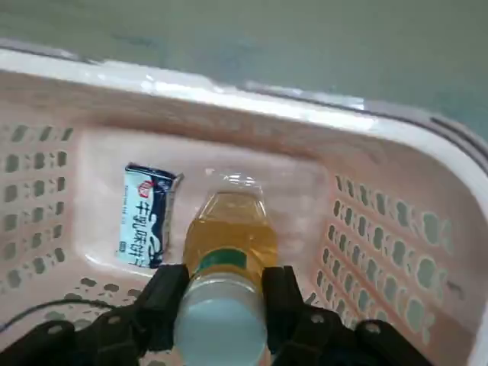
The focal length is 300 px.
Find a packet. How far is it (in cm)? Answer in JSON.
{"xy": [144, 218], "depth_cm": 25.8}
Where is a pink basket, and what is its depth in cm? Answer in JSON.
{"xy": [396, 252], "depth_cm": 16.5}
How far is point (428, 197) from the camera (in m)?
0.13
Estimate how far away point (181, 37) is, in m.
0.26
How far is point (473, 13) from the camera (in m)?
0.25
